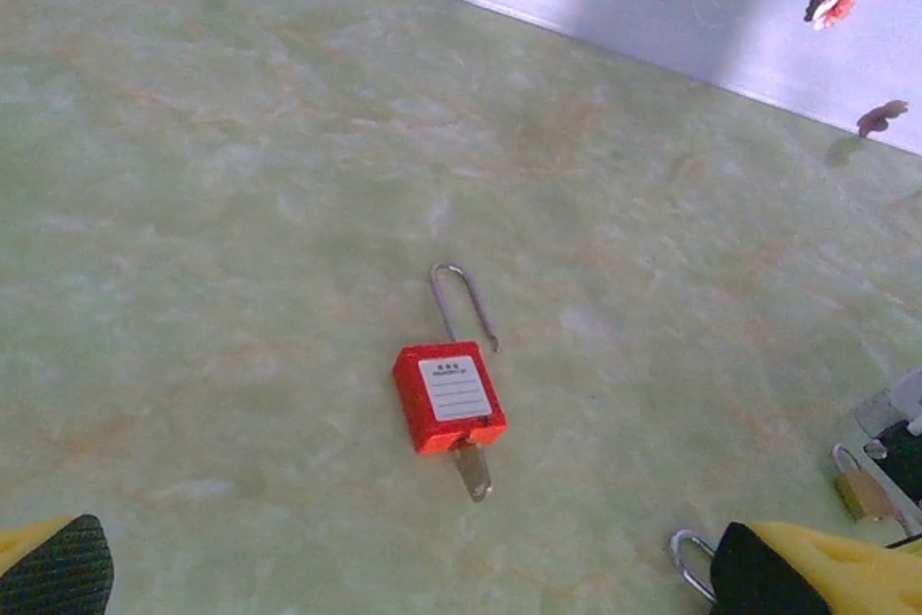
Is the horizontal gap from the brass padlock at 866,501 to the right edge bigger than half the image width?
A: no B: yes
A: no
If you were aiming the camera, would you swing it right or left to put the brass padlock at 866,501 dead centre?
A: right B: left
A: right
